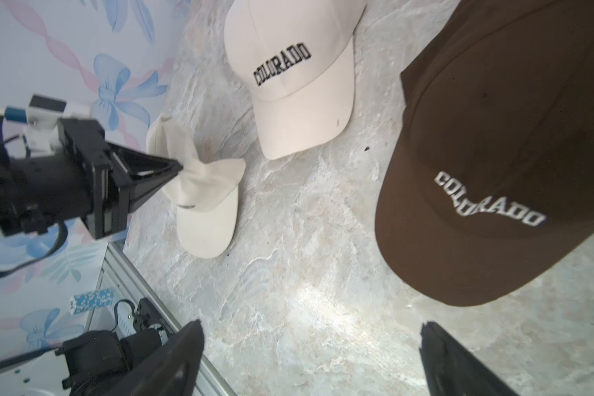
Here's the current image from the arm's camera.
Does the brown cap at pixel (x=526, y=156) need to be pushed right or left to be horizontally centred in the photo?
left
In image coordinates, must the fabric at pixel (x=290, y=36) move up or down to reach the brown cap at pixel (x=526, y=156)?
down
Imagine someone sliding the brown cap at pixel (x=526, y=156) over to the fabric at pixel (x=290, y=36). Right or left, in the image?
left
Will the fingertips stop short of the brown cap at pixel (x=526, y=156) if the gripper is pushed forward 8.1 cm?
No.
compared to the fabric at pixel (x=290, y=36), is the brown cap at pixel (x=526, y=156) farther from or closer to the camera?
closer
